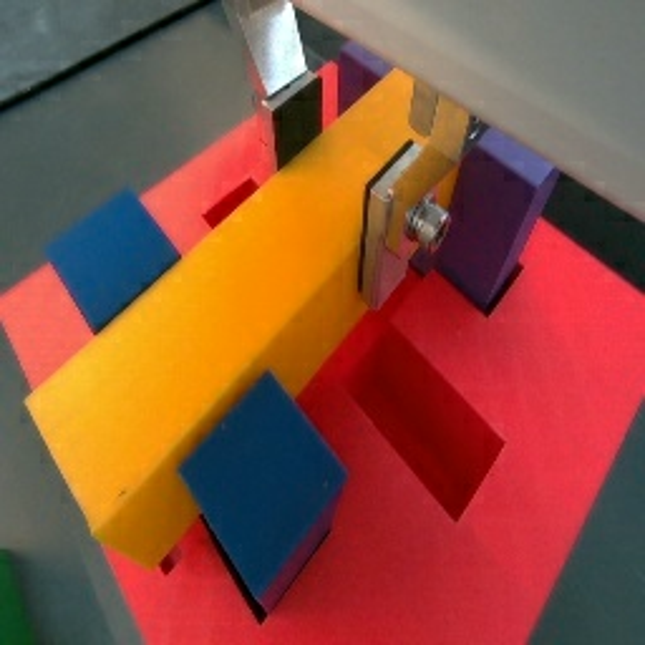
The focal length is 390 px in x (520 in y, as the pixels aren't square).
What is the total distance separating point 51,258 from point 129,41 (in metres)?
0.344

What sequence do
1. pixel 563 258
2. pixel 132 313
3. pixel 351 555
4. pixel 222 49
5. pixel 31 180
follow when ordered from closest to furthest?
pixel 132 313 < pixel 351 555 < pixel 563 258 < pixel 31 180 < pixel 222 49

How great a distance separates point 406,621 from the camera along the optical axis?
0.131 metres

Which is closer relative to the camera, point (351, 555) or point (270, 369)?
point (270, 369)

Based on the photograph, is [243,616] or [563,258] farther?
[563,258]

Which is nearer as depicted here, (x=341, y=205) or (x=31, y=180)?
(x=341, y=205)

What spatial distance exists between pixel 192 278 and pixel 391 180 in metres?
0.062

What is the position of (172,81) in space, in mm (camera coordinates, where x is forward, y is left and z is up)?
(357, 131, 165)

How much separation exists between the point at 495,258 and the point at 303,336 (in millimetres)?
94

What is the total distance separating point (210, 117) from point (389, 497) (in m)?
0.286

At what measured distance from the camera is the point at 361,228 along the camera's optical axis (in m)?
0.125

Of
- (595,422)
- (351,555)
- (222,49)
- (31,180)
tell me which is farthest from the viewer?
(222,49)

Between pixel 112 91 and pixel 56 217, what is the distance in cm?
11.9

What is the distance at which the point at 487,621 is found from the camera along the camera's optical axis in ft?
0.428

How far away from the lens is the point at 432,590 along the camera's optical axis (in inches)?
5.29

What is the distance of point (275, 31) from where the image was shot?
0.399 feet

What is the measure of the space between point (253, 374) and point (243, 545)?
0.109 feet

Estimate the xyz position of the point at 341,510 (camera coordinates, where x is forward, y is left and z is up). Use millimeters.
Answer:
(146, -10, -52)

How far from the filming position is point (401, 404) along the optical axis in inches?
8.11

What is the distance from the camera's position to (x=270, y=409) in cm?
10.6

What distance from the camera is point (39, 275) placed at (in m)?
0.192

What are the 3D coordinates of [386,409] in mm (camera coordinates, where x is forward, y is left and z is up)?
(211, -38, -35)

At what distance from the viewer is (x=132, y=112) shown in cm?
33.9
